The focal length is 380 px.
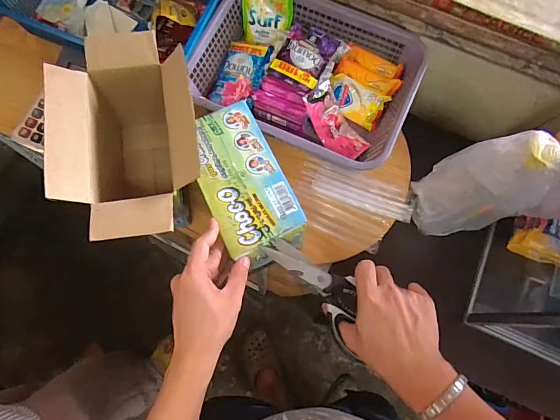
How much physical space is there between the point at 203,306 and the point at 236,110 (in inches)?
10.51

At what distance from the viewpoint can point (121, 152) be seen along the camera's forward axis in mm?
645

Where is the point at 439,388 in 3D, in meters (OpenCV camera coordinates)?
(0.149, 0.166, 0.359)

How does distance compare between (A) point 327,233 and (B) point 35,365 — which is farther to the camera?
(B) point 35,365

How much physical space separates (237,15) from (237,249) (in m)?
0.447

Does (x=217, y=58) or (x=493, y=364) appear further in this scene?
(x=493, y=364)

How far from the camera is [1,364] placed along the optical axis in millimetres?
1188

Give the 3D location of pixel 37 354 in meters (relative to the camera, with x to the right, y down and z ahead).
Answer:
(-0.782, 0.466, 1.241)

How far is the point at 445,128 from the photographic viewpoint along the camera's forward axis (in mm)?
805

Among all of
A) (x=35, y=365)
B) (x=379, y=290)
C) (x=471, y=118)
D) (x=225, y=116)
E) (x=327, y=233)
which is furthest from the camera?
(x=35, y=365)

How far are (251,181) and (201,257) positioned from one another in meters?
0.121

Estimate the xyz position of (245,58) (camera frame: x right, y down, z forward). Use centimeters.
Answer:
(-5.8, -25.9, 65.7)

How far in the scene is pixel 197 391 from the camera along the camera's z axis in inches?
14.71

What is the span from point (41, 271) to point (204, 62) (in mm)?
1068

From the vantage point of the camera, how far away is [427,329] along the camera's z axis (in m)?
0.391

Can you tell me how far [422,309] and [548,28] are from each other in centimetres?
49.3

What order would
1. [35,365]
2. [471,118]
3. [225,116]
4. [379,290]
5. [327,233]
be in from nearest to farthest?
1. [379,290]
2. [225,116]
3. [327,233]
4. [471,118]
5. [35,365]

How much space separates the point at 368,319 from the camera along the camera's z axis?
0.397 m

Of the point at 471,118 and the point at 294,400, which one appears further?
the point at 294,400

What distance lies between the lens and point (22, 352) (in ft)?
4.027

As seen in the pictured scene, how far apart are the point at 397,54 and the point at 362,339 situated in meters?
0.499

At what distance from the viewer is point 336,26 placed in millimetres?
670

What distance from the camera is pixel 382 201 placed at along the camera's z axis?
2.043 feet
